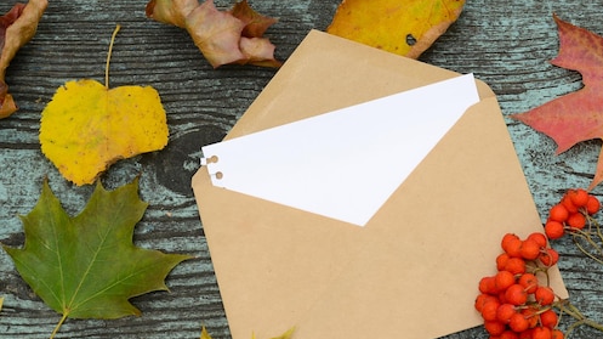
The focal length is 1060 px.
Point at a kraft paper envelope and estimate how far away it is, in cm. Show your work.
Location: (350, 236)
Opposite edges: (229, 316), (491, 94)
Span in the image = √((491 − 229)² + (316 − 94)²) = 343 px
Real span ≈ 18.5 cm
Depth = focal length × real span / span in the image = 1060 × 18.5 / 343 = 57.2 cm
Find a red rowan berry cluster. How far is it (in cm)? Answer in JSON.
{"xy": [521, 320], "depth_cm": 52.9}
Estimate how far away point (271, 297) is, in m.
0.567
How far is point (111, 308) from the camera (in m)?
0.559
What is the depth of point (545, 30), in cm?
58.4
